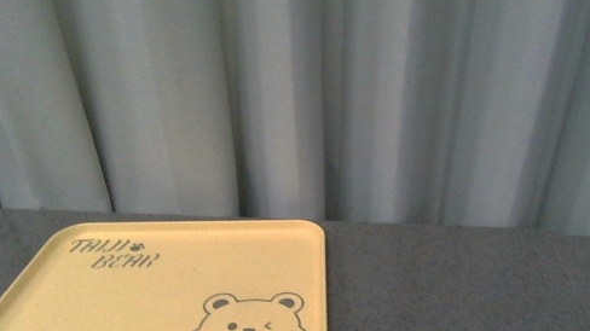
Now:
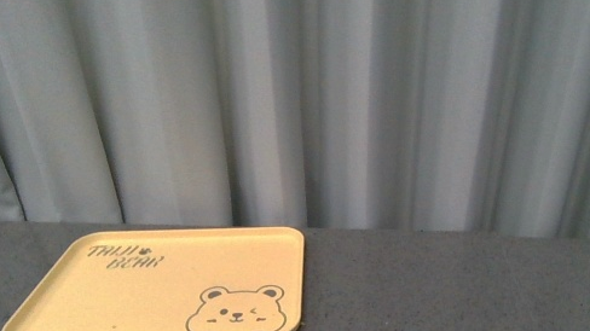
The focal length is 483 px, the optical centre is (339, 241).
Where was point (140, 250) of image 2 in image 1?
[132, 246]
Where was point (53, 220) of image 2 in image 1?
[31, 207]
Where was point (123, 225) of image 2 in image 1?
[113, 214]
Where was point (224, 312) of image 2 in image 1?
[232, 327]
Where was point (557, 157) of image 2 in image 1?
out of view
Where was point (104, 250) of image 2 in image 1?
[89, 245]
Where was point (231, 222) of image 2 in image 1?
[237, 213]
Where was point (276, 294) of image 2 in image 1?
[294, 304]
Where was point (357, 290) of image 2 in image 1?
[390, 300]
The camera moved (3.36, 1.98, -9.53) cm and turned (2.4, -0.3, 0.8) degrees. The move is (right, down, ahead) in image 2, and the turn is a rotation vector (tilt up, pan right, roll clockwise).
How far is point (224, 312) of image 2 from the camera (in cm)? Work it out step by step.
Match in image 1: (232, 327)
Lens distortion: small
With the camera's turn undone = (232, 327) rotated by (-2.4, 0.3, -0.8) degrees = (235, 349)
Parallax in y = 349 - 312 = 37 px
Pixels from centre = 349 - 241 = 108 px
Depth = (focal length * move down - pixels from centre * move ahead) / parallax = (483 * 1.98 - 108 * (-9.53)) / 37 = (956.34 - (-1029.24)) / 37 = 1985.58 / 37 = 53.7 cm
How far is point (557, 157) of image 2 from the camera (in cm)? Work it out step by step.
Match in image 1: out of view, so can't triangulate
Depth by eye: about 63.9 cm
